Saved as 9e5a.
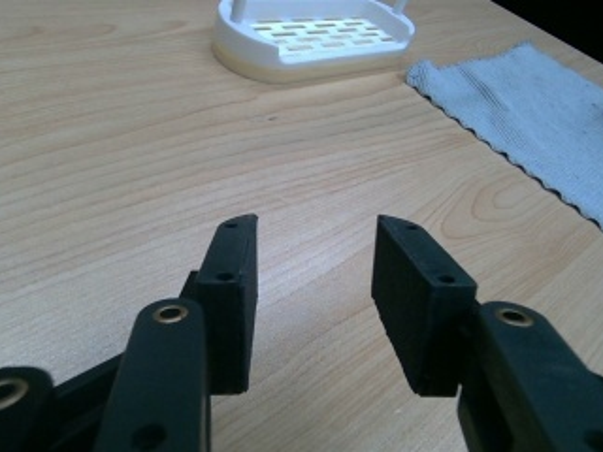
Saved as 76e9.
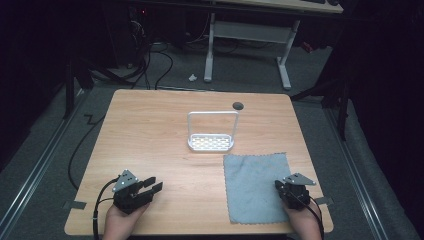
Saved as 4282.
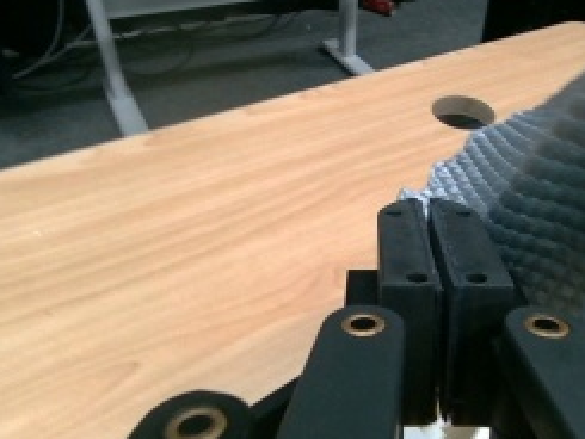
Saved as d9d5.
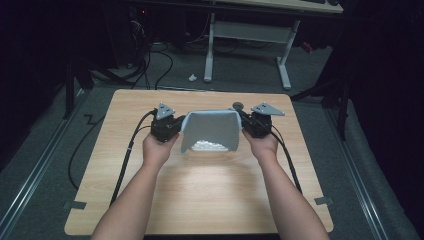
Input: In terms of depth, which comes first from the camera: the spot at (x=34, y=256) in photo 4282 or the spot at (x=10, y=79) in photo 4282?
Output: It looks like the spot at (x=34, y=256) in photo 4282 is nearer.
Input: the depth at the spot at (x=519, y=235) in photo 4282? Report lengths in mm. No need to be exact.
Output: It's 98 mm away.
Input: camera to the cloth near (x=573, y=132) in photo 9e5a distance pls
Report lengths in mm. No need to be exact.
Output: I'd say 334 mm.
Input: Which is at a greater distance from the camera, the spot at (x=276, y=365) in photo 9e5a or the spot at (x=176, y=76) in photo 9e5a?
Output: Farther: the spot at (x=176, y=76) in photo 9e5a
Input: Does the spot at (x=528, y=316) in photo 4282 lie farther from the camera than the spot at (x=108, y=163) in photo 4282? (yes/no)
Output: No
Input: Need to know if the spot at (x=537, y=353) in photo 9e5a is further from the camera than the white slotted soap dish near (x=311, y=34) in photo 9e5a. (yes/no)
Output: No
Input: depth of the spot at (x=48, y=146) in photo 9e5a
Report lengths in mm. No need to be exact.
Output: Looks like 173 mm.
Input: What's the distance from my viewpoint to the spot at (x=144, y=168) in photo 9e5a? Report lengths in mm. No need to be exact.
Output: Roughly 181 mm from the viewpoint.
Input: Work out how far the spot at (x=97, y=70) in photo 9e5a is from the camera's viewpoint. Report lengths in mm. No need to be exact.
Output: Close to 217 mm.
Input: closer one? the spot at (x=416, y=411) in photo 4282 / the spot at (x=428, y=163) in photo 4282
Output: It looks like the spot at (x=416, y=411) in photo 4282 is nearer.
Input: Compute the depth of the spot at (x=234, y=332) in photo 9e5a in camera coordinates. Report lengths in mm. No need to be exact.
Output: Looks like 75 mm.
